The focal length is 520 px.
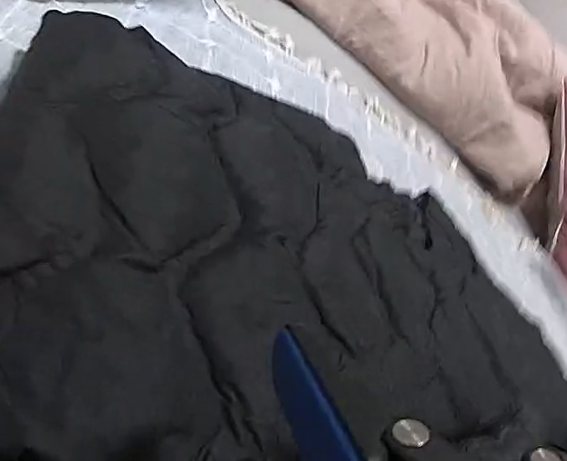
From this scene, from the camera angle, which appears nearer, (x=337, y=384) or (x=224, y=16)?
(x=337, y=384)

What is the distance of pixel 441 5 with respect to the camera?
0.816m

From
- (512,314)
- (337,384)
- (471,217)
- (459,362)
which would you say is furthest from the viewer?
(471,217)

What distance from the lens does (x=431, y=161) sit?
622 millimetres

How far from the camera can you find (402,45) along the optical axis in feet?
2.399

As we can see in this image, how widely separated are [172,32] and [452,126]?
0.545 meters

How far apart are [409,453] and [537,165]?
2.920 ft

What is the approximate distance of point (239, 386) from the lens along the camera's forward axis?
0.168m

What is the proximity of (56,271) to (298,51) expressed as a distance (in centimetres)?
44.9

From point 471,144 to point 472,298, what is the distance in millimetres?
451

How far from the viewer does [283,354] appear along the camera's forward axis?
0.112 metres

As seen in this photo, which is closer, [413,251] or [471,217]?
[413,251]

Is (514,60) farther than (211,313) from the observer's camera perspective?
Yes

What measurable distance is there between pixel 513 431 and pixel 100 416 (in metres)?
0.319

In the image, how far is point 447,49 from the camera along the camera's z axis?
0.762 m

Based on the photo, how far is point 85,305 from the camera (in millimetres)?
145

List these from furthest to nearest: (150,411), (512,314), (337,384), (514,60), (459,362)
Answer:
1. (514,60)
2. (512,314)
3. (459,362)
4. (150,411)
5. (337,384)

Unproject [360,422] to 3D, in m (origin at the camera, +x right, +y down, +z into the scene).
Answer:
(0.015, 0.032, 0.085)

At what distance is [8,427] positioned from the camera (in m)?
0.114

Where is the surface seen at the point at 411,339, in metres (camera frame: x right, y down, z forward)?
(0.079, 0.064, 0.298)

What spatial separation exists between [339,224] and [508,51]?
71.5cm

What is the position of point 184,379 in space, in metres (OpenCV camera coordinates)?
(-0.029, 0.047, 0.156)

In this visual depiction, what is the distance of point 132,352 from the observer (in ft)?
0.487
